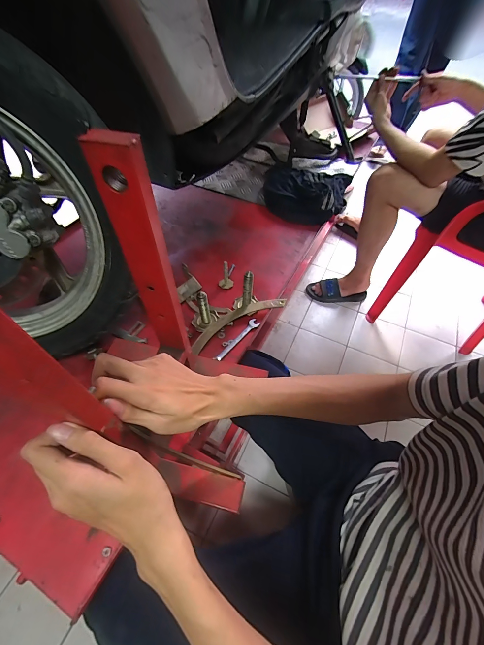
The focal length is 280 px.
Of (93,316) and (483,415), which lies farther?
(93,316)

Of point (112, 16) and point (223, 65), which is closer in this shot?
point (112, 16)

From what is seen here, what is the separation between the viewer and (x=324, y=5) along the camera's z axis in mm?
623

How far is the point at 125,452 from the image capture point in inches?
8.73

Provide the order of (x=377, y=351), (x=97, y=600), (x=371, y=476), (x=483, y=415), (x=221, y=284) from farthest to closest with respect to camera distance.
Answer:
(x=377, y=351) > (x=221, y=284) > (x=371, y=476) > (x=97, y=600) > (x=483, y=415)

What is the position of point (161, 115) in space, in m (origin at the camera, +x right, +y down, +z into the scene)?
(-0.109, -0.274, 0.397)

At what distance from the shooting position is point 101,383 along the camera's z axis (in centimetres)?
25.7

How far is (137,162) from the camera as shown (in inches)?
8.62

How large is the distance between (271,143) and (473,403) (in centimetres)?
113.2

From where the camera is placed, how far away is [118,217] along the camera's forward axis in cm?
25.7

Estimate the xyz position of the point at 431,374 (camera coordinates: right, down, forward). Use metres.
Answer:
(0.219, 0.062, 0.329)

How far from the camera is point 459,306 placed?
1397mm

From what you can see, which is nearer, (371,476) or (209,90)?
(209,90)

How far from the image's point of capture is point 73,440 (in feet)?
0.690

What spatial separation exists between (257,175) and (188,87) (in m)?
0.650

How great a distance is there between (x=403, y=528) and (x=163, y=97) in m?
0.630

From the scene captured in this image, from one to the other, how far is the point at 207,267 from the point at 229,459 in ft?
1.953

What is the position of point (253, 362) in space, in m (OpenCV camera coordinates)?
(0.023, 0.084, 0.570)

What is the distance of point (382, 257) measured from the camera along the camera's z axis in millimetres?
1364

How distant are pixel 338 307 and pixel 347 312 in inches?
1.70

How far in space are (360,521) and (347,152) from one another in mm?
843

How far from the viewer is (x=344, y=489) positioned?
1.611 feet

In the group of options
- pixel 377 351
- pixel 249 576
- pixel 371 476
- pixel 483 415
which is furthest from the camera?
pixel 377 351
